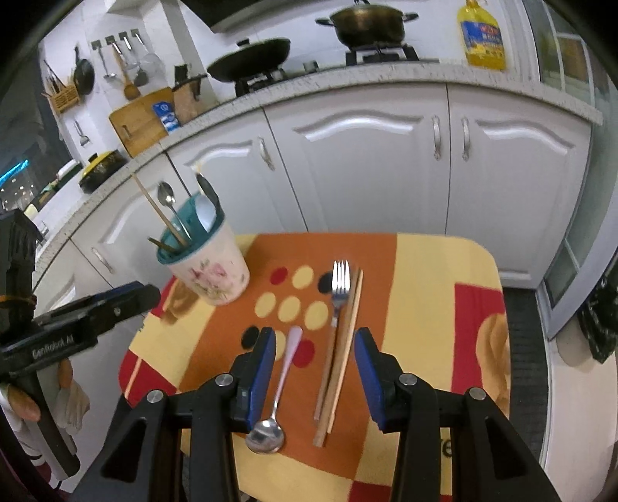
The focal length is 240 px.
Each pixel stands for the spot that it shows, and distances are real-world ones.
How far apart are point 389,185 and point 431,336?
457 millimetres

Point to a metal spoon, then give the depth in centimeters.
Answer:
[278,386], 24.6 centimeters

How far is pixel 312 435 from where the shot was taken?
7.90 inches

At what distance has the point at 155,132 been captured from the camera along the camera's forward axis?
2.646ft

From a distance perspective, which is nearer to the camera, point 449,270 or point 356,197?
point 449,270

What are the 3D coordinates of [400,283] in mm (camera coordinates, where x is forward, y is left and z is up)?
(295, -116, -12)

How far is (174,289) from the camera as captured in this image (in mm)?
423

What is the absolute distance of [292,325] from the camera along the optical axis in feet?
0.979

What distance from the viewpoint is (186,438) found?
21.2cm

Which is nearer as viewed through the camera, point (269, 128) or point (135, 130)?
point (269, 128)

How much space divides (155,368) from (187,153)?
2.287 feet

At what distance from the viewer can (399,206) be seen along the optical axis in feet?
1.997

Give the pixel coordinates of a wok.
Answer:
[251, 64]

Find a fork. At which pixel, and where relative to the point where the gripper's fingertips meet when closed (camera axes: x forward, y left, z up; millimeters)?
(340, 285), offset (183, -37, 21)

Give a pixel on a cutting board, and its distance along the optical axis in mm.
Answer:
(139, 123), 718 mm

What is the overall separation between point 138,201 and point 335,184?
0.649m

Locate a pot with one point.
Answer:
(367, 23)

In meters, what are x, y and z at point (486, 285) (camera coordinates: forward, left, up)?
(0.251, -0.229, -0.015)

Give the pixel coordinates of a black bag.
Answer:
[598,320]

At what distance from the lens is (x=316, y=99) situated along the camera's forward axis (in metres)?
0.445

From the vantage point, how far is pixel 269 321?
1.023 ft

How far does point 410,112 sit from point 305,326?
1.608 feet
